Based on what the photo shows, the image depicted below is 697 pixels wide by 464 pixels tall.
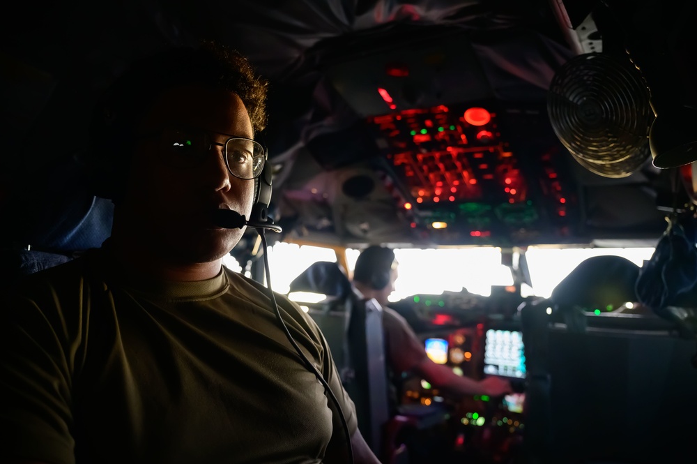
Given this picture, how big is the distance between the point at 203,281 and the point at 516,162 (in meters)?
2.21

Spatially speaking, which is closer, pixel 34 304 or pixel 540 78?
pixel 34 304

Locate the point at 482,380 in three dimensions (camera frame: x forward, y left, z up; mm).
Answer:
(2865, -820, -907)

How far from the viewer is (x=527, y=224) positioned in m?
3.15

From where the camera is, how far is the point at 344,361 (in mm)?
2789

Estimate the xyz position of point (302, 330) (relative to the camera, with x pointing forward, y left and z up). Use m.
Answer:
(1.16, 0.11, -0.24)

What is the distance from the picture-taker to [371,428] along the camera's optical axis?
243cm

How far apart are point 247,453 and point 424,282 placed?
3.40 m

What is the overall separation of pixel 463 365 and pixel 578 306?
134 cm

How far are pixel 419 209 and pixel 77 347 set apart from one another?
110 inches

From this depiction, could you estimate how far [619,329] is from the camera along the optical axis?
6.66 feet

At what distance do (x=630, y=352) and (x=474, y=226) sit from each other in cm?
160

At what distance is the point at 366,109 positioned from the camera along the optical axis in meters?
2.71

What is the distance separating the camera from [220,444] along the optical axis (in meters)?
0.81

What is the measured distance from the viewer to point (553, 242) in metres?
3.22

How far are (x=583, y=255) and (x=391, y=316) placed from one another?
5.24 feet

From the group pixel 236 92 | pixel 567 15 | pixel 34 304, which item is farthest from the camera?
pixel 567 15

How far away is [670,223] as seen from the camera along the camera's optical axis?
1.66m

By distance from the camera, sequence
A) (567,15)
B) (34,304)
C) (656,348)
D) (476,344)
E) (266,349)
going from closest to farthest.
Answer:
(34,304), (266,349), (567,15), (656,348), (476,344)

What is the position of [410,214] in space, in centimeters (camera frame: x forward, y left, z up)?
(345, -45, 13)

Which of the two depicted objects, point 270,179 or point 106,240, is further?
point 270,179

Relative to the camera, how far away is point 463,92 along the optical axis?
7.96 ft
